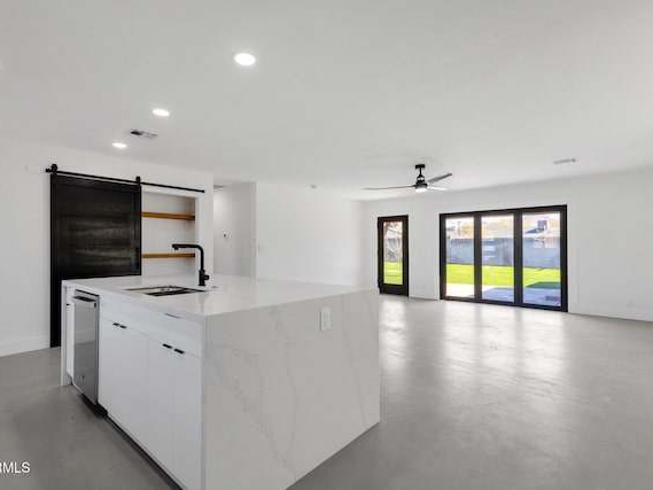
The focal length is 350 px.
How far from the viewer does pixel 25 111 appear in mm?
3223

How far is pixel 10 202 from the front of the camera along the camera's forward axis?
4015 mm

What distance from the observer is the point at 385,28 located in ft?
6.84

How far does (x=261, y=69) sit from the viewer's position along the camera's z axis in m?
2.54

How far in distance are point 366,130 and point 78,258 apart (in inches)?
158

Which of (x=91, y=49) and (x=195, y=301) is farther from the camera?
(x=91, y=49)

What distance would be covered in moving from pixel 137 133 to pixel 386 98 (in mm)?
2773

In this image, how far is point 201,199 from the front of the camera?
19.1ft

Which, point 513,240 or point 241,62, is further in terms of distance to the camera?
point 513,240

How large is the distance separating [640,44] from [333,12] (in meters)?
1.97

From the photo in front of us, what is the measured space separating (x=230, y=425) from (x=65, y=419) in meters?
1.79

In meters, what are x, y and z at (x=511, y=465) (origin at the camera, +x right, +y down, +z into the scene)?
(1.06, 1.27, 2.06)

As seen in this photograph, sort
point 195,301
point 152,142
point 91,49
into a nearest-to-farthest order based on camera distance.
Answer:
point 195,301 < point 91,49 < point 152,142

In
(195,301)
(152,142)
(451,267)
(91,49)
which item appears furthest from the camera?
(451,267)

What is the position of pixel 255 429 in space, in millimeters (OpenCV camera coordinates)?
(-340, 878, 1654)

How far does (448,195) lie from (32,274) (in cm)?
772

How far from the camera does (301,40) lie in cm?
220

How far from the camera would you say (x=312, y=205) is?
26.4ft

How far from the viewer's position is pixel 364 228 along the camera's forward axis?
31.6 ft

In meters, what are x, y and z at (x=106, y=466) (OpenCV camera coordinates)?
(-1.27, 1.27, 1.97)

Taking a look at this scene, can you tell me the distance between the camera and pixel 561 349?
437cm

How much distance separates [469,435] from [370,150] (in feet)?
11.3

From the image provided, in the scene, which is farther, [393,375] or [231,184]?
[231,184]
